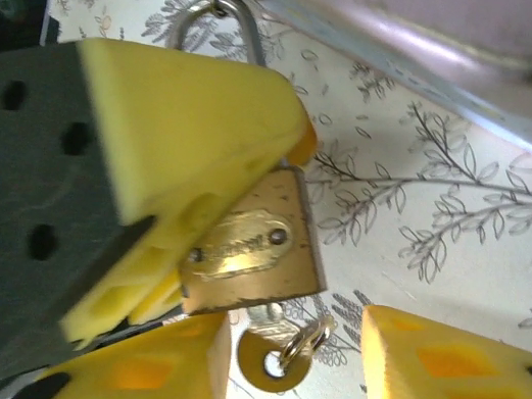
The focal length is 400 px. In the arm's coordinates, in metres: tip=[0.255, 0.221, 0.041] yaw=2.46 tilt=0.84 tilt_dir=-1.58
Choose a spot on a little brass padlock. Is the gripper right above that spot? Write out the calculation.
Little brass padlock: pixel (257, 242)
Where the gripper would land: (296, 327)
Error right in the image ≈ 0.006 m (as if seen from straight overhead; perspective puts the point's pixel left of the landing spot)
Error up in the image ≈ 0.020 m
Image right, in the arm's axes = (cos(yaw), sin(yaw)) = (cos(2.46), sin(2.46)) = (-0.777, 0.630)
Image up, in the arm's axes = (-sin(yaw), cos(yaw)) = (-0.630, -0.777)
Move = error right * image right + error up * image up = 0.006 * (-0.777, 0.630) + 0.020 * (-0.630, -0.777) = (-0.017, -0.012) m
Target = tip + move = (0.255, 0.221) + (-0.017, -0.012) = (0.238, 0.209) m
Distance to move = sqrt((-0.017)^2 + (-0.012)^2) = 0.021 m
Lined up (within 0.02 m)? 0.021 >= 0.02, so no
